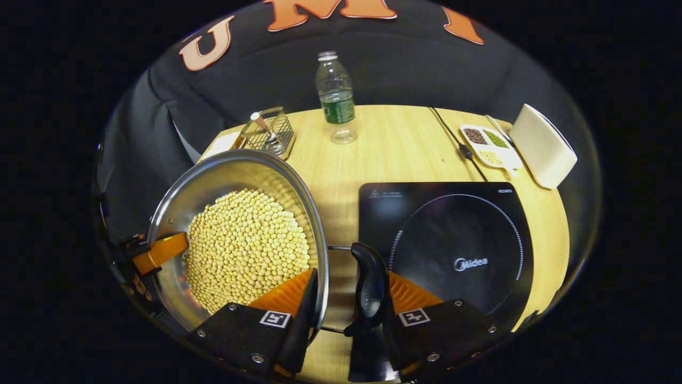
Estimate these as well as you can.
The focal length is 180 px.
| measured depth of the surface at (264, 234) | 165 mm |
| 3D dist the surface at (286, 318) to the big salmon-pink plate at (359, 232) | not in frame |
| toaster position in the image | can't see any toaster |
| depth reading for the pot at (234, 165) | 159 mm |
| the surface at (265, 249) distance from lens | 156 mm |
